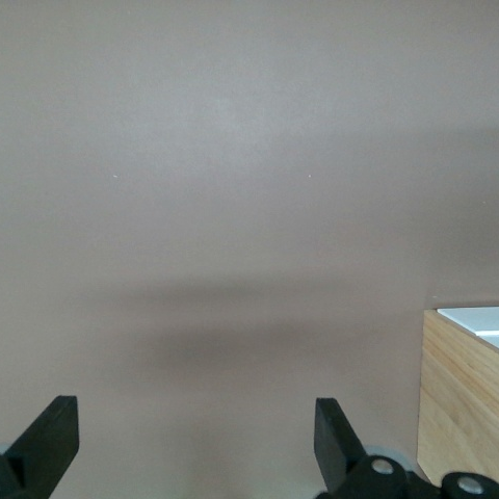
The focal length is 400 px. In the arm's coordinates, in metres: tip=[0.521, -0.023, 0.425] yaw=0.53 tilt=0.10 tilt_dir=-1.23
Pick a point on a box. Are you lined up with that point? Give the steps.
Box: at (481, 411)
Going straight down, the gripper lands at: (221, 243)
Gap right in the image: about 0.296 m
Gap up in the image: about -0.173 m
Image right, in the arm's axes = (cos(yaw), sin(yaw)) = (cos(0.53), sin(0.53)) = (0.863, 0.506)
Image up, in the arm's axes = (-sin(yaw), cos(yaw)) = (-0.506, 0.863)
Move = gap right * image right + gap up * image up = 0.296 * (0.863, 0.506) + (-0.173) * (-0.506, 0.863) = (0.343, 0.000) m
Target = tip + move = (0.521, -0.023) + (0.343, 0.000) = (0.864, -0.023) m
Length of the move = sqrt(0.343^2 + 0.000^2) = 0.343 m
Lined up (within 0.02 m)? 0.343 >= 0.02, so no
